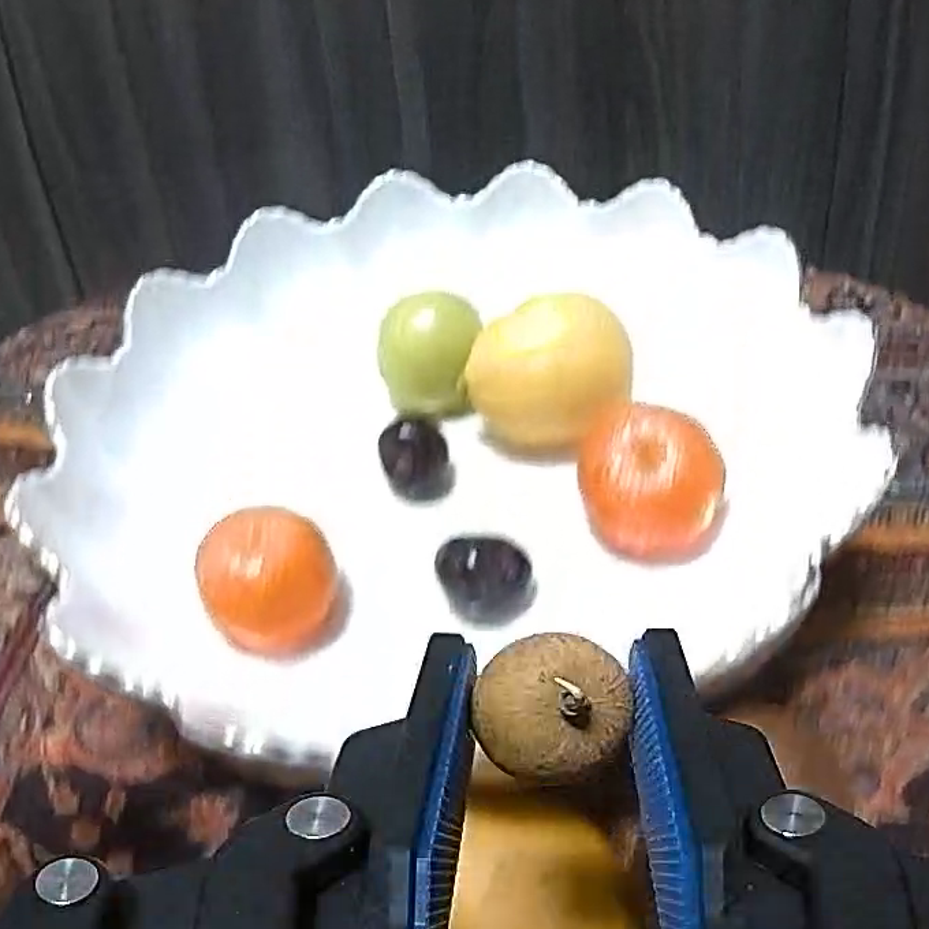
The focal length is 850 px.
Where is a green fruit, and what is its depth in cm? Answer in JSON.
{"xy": [426, 336], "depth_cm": 31.7}
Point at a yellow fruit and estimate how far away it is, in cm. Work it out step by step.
Pixel: (555, 361)
Opposite edges: (481, 414), (624, 329)
Apparent size = √((624 − 481)² + (414 − 329)²) = 166 px
Physical size ≈ 5.9 cm
Distance from the camera = focal length × physical size / apparent size = 850 × 5.9 / 166 = 30.2 cm
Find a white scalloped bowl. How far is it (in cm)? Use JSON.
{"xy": [237, 391], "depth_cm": 33.4}
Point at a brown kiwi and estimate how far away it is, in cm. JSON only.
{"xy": [548, 712], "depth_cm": 10.4}
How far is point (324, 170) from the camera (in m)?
0.752
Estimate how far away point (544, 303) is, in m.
0.300
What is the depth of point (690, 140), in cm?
73.0
